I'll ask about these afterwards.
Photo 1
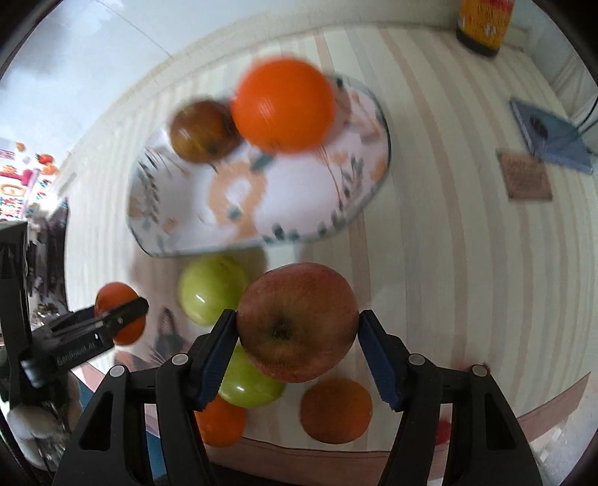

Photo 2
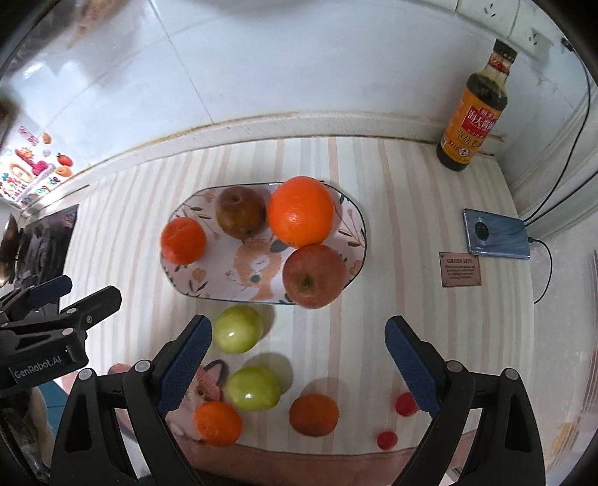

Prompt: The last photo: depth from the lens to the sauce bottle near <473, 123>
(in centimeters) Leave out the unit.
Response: 20.7

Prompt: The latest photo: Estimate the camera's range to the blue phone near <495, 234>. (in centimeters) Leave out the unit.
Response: 26.2

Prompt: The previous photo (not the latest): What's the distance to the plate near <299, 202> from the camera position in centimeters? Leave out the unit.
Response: 16.7

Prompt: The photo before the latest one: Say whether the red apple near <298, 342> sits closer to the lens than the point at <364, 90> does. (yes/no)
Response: Yes

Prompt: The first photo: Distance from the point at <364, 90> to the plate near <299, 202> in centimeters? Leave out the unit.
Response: 11.3

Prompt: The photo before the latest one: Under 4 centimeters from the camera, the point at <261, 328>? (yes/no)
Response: No

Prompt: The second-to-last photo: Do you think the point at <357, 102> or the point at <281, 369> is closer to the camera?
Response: point at <281, 369>

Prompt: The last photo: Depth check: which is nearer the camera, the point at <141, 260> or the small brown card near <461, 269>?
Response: small brown card near <461, 269>

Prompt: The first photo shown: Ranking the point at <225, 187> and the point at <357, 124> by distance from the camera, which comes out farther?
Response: point at <225, 187>

